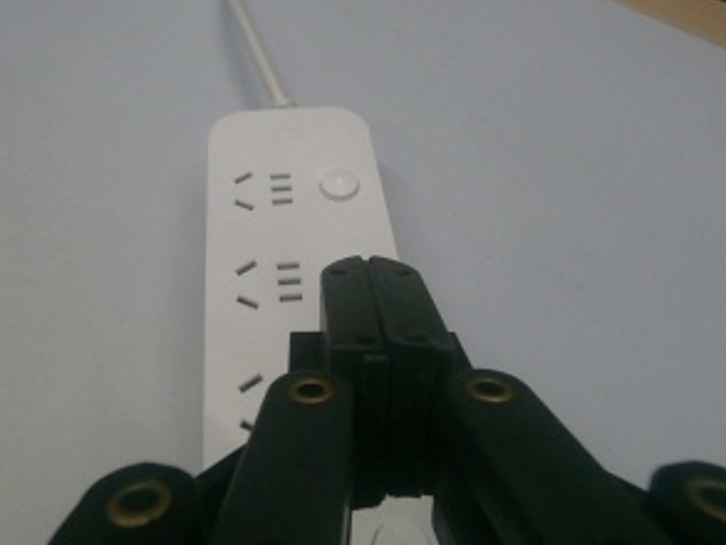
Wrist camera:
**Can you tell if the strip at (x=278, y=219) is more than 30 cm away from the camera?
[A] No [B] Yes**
A

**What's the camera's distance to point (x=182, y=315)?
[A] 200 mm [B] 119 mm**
A

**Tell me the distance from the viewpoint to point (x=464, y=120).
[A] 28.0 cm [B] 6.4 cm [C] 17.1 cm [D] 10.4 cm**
A

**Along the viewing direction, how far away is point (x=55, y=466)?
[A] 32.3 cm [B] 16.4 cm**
B

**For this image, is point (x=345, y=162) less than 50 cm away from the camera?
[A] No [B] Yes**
B

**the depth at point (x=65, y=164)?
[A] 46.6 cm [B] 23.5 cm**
B

